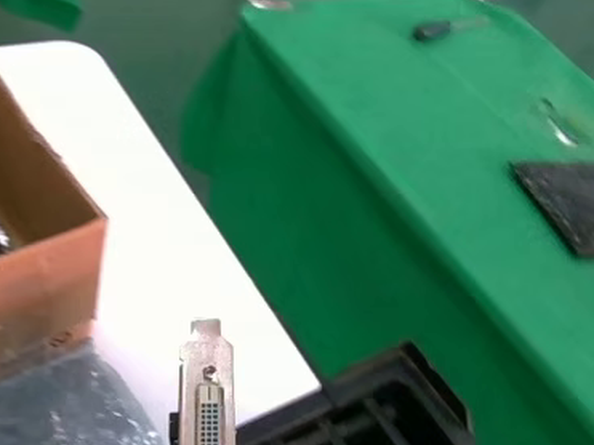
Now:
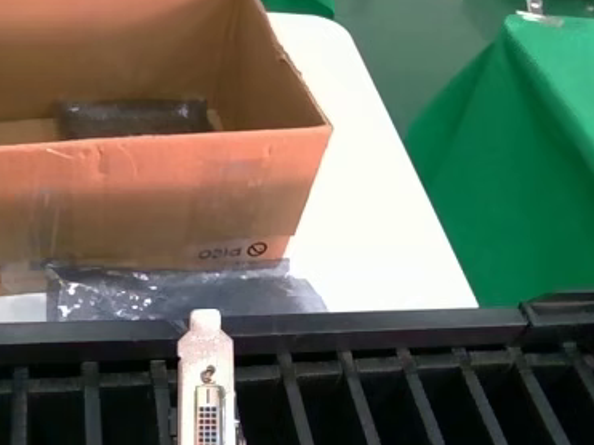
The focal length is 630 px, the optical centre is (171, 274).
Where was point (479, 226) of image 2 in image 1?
[263, 210]
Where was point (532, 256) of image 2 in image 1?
[314, 234]
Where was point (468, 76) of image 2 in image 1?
[221, 66]
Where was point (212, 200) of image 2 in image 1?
out of view
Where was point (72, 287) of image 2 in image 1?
out of view
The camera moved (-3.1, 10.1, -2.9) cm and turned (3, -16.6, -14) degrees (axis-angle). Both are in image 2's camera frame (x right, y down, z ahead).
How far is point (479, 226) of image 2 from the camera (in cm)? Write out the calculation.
Match in image 1: (263, 210)
Lens distortion: small
Without the rotation = (263, 210) rotated by (-3, 16.6, 14) degrees = (471, 289)
Disparity in y = 289 - 226 = 63 px
Pixels from centre = 289 - 274 = 15 px
Depth = (focal length * move down - pixels from centre * move ahead) / disparity = (630 * 10.1 - 15 * (-2.9)) / 63 = (6363 - (-43.5)) / 63 = 6406.5 / 63 = 101.7 cm
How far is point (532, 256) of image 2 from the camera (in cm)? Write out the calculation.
Match in image 1: (314, 234)
Lens distortion: small
Without the rotation = (314, 234) rotated by (-3, 16.6, 14) degrees = (526, 328)
Disparity in y = 328 - 256 = 72 px
Pixels from centre = 328 - 274 = 54 px
Depth = (focal length * move down - pixels from centre * move ahead) / disparity = (630 * 10.1 - 54 * (-2.9)) / 72 = (6363 - (-156.6)) / 72 = 6519.6 / 72 = 90.6 cm
